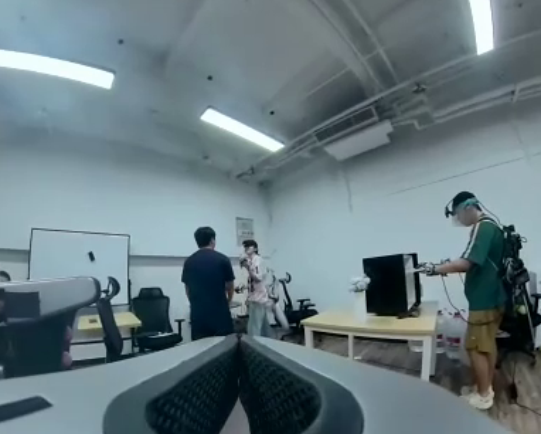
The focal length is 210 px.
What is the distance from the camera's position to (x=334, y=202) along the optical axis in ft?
12.014

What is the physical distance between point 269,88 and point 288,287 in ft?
11.093

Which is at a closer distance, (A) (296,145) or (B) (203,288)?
(B) (203,288)

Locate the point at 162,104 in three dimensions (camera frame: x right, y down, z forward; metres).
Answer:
(-1.422, -1.562, 2.510)

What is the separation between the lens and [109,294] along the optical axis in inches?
52.86

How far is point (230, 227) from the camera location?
3.871 meters

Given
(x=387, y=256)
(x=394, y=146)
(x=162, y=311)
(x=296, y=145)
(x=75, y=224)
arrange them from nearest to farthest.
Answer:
(x=387, y=256)
(x=75, y=224)
(x=162, y=311)
(x=394, y=146)
(x=296, y=145)

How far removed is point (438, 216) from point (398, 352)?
1.820 meters

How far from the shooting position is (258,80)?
2510 mm

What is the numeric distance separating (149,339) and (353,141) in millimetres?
3610

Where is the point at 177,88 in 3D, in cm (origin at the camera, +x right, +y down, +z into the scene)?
(-113.0, -165.8, 235.7)

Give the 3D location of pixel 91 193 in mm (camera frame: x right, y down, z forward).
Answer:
(-2403, -362, 2305)

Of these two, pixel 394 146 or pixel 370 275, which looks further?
pixel 394 146

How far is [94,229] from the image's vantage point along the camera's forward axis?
2.257 meters

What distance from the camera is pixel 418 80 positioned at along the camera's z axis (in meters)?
1.931

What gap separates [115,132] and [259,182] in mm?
2963

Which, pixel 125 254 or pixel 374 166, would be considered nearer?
pixel 125 254

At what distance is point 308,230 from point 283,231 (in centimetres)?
56.3

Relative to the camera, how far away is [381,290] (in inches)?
63.41

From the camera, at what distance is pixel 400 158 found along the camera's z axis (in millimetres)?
2979

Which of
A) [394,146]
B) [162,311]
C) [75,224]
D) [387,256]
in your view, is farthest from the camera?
[394,146]

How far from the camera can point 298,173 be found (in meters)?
4.260

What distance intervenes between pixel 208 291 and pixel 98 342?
1.650 meters
